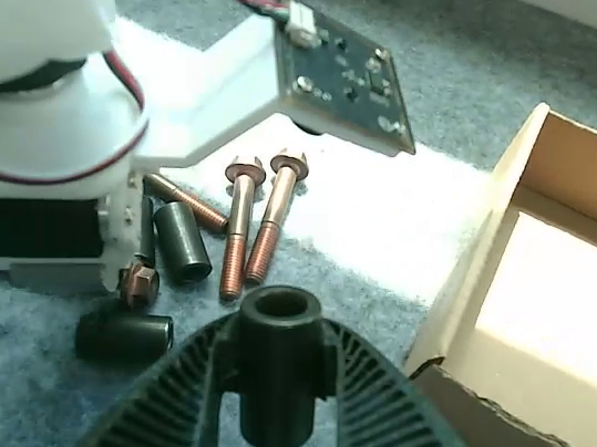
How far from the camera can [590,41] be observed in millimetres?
379

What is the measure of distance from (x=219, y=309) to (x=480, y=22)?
29.7cm

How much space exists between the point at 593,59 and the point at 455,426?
30.9 centimetres

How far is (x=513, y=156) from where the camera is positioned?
22.7 centimetres

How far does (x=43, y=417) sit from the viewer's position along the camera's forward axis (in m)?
0.18

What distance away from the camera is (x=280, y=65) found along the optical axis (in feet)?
0.38

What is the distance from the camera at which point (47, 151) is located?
0.11 metres

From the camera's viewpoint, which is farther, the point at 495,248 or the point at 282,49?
the point at 495,248

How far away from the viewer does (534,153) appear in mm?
261

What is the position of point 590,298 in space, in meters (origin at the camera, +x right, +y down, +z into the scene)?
(0.142, 0.036, 0.241)

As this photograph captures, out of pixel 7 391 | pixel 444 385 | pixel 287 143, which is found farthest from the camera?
pixel 287 143

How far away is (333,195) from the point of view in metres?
0.26

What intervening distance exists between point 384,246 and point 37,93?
6.70 inches

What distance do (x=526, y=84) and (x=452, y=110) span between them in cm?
6.7

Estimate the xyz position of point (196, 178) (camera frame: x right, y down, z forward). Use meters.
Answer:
(-0.051, -0.023, 0.253)

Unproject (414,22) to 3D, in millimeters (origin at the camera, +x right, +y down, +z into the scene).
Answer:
(83, -144, 362)

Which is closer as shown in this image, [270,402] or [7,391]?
[270,402]

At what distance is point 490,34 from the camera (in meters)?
0.36

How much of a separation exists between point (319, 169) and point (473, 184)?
0.09 metres

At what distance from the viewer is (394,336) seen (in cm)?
21.7

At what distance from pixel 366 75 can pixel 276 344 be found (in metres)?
0.07

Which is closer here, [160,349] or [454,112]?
[160,349]

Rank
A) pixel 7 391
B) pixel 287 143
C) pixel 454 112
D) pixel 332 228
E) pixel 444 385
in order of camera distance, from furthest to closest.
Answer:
pixel 454 112 → pixel 287 143 → pixel 332 228 → pixel 7 391 → pixel 444 385
